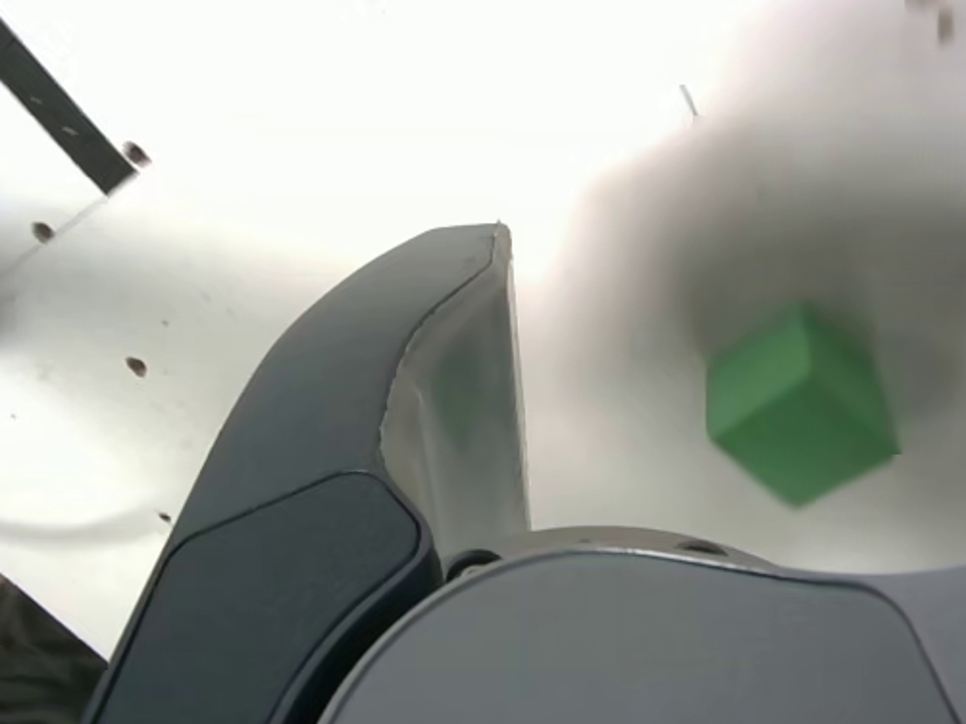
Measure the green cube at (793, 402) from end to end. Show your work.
Actual size ~ 5.3 cm
Edges: (751, 335), (845, 483)
Size in pixels = sqrt((845 - 751)**2 + (483 - 335)**2) = 175 px
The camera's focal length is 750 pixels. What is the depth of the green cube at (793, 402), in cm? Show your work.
Depth = focal length * actual size / size in pixels = 750 * 5.3 / 175 = 22.7 cm
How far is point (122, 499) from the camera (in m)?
0.383
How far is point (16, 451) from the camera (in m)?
0.380
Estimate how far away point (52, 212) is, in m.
0.290
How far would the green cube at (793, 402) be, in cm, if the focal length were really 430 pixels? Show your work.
Depth = focal length * actual size / size in pixels = 430 * 5.3 / 175 = 13.0 cm
